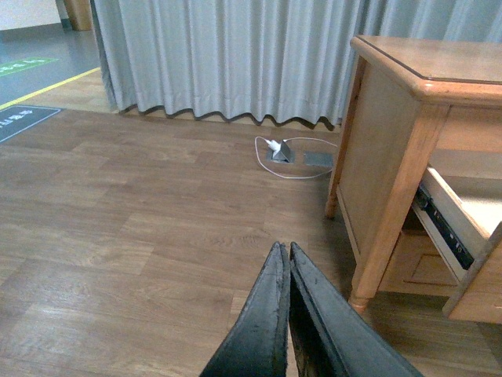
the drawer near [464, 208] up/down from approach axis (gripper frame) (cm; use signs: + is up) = -13.8
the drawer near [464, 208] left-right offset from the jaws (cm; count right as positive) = 25.0
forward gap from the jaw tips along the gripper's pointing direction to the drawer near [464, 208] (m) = 0.237
